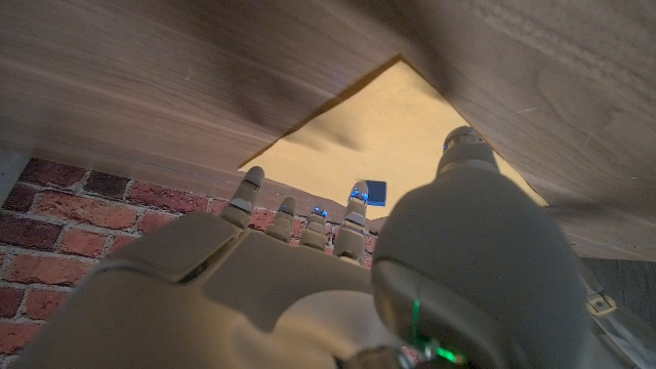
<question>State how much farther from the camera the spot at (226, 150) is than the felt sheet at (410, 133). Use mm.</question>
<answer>112</answer>
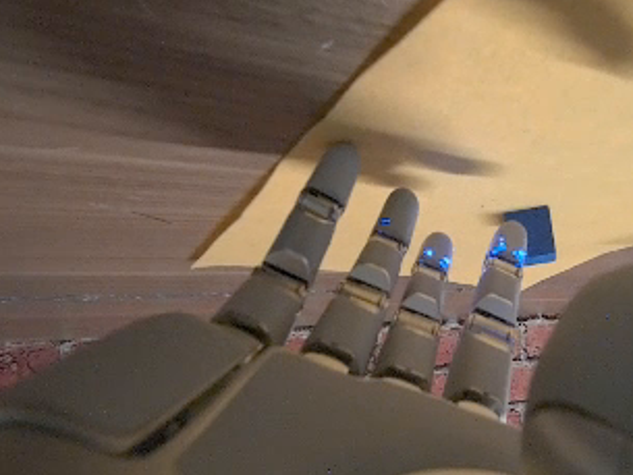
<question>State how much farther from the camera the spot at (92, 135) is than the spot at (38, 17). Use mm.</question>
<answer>54</answer>
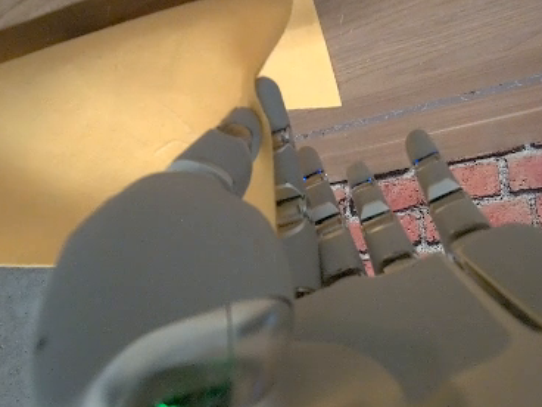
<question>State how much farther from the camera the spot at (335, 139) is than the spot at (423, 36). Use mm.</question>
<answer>196</answer>
